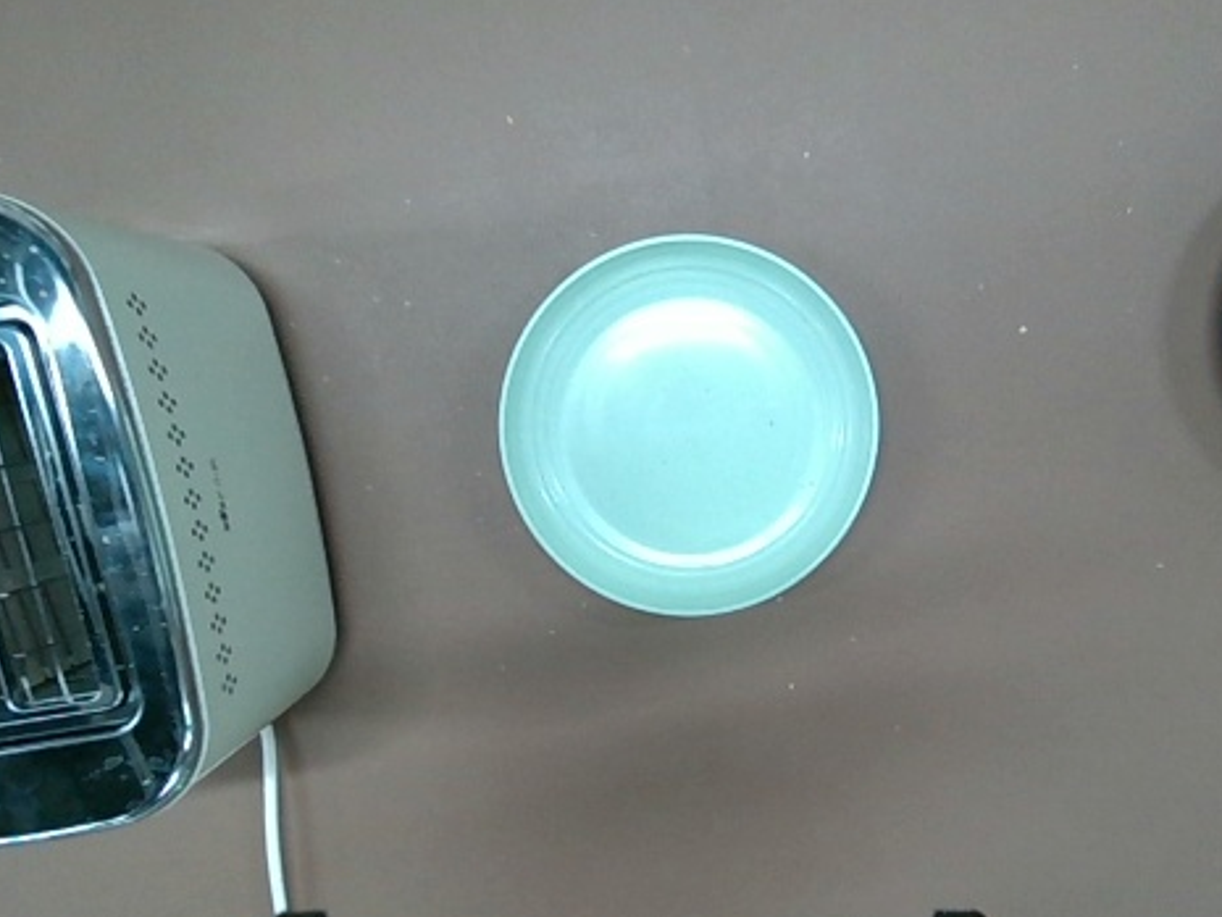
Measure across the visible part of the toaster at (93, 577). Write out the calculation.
Real span ≈ 23.9 cm
Opposite edges: (93, 224), (93, 828)
Span in the image = 828 - 224 = 604 px
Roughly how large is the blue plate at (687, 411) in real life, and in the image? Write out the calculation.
Real span ≈ 20.0 cm
Opposite edges: (688, 235), (688, 613)
Span in the image = 613 - 235 = 378 px
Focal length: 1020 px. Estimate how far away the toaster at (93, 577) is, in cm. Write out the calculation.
Distance = focal length · real span / span in the image = 1020 · 23.9 / 604 = 40.4 cm
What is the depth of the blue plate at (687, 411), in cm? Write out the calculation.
Distance = focal length · real span / span in the image = 1020 · 20.0 / 378 = 54.0 cm
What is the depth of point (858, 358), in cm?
53.2
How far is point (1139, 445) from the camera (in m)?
0.56
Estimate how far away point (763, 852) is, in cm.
60.3
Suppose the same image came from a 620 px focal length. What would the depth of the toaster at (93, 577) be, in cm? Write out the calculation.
Distance = focal length · real span / span in the image = 620 · 23.9 / 604 = 24.5 cm
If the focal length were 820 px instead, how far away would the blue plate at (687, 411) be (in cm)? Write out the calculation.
Distance = focal length · real span / span in the image = 820 · 20.0 / 378 = 43.4 cm
